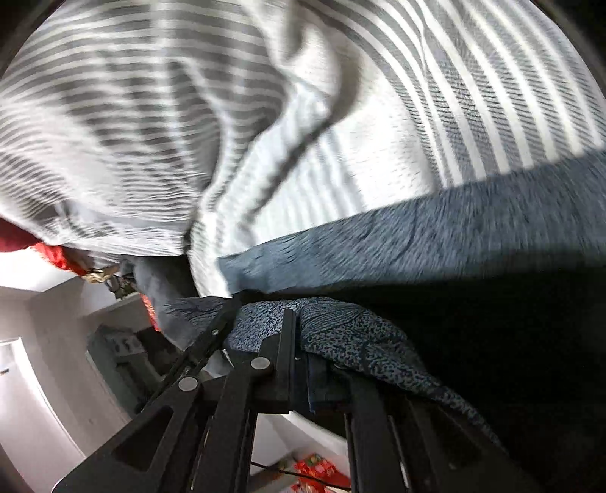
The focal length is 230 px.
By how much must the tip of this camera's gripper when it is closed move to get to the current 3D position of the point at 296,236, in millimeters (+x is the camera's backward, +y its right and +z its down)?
(-51, -2, -53)

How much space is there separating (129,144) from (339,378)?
27.4 centimetres

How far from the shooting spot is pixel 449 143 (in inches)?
3.59

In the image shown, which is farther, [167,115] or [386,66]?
[167,115]

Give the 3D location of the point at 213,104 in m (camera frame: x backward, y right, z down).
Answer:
(-0.164, -0.074, -0.137)

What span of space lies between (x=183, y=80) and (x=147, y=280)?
0.614 metres

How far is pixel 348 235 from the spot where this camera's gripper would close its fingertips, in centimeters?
6.0

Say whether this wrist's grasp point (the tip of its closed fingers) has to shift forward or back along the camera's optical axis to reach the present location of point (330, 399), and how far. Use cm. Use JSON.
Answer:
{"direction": "back", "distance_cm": 6.0}

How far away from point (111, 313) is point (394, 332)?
153.89 inches

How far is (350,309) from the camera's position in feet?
0.375

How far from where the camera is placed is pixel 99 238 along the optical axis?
0.458 metres

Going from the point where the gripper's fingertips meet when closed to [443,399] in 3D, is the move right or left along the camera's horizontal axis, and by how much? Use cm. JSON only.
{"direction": "right", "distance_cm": 4.9}

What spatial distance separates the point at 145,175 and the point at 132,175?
19 mm

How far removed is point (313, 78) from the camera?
0.386ft

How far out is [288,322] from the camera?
112 mm

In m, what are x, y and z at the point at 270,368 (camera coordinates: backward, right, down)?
(-0.080, -0.010, 0.041)

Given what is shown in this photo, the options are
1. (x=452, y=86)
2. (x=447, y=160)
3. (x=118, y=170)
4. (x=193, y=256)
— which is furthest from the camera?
(x=193, y=256)

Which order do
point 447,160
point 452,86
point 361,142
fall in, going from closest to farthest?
1. point 452,86
2. point 447,160
3. point 361,142

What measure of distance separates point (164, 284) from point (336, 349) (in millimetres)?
650

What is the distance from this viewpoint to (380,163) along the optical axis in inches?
4.83

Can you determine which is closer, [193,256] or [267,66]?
[267,66]

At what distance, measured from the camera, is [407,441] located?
0.165ft

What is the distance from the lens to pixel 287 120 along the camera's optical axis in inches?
5.73

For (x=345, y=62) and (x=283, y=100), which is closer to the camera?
(x=345, y=62)

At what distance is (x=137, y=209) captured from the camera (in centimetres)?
32.7

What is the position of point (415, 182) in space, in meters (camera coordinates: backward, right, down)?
(-0.111, 0.064, -0.041)
